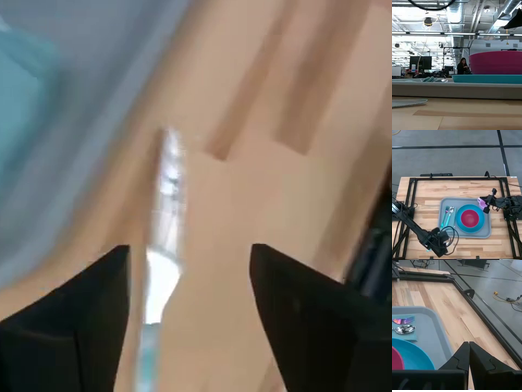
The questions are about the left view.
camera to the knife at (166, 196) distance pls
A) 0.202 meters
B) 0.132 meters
A
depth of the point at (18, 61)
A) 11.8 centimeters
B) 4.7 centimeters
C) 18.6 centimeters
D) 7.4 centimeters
C
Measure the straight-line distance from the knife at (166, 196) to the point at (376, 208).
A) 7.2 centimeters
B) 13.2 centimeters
B
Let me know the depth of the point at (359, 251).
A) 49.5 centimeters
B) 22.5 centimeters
B
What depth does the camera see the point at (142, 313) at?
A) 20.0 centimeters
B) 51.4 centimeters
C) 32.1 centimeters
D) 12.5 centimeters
A
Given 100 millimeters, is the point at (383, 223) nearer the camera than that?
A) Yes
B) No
B
